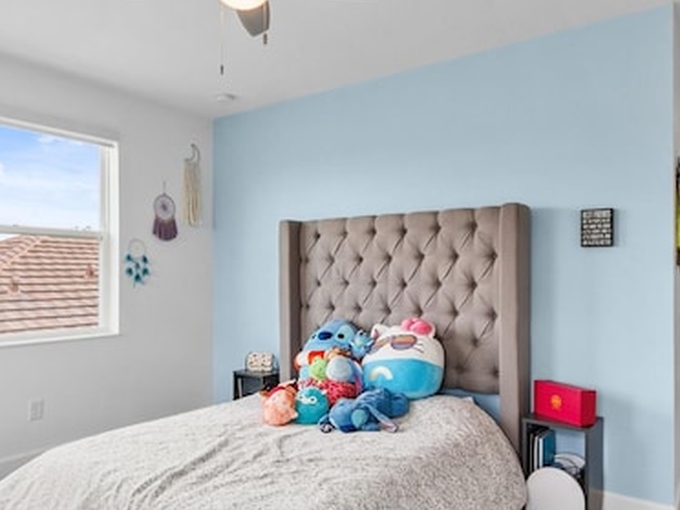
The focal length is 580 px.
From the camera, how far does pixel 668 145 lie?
282cm

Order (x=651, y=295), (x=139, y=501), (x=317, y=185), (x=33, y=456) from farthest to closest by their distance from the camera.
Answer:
(x=317, y=185)
(x=33, y=456)
(x=651, y=295)
(x=139, y=501)

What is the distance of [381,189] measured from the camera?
12.2ft

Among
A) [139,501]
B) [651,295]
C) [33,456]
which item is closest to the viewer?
[139,501]

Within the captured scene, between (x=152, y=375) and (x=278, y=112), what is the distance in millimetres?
2138

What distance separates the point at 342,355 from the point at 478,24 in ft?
5.98

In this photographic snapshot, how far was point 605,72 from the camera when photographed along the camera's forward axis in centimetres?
299

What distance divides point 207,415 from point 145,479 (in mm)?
784

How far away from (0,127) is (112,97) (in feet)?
2.51

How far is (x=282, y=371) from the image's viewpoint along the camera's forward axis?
3837 mm

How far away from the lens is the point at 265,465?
2048 mm

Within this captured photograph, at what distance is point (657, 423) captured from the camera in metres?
2.83

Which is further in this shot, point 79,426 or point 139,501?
point 79,426

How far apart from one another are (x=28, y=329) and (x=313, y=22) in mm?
2503

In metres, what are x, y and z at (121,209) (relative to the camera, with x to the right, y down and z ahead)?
(-1.52, -0.31, 3.92)

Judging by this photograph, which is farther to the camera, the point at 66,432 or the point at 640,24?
the point at 66,432

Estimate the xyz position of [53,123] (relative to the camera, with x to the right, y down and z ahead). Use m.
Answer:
(-1.79, -0.82, 3.52)

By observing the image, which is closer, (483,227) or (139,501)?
(139,501)

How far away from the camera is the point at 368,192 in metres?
3.78

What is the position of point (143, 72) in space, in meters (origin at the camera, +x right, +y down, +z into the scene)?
(-1.22, -1.12, 3.52)

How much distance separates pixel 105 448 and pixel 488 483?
1.61 metres

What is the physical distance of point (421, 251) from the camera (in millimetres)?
3372

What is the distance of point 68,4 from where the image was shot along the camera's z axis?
2635mm
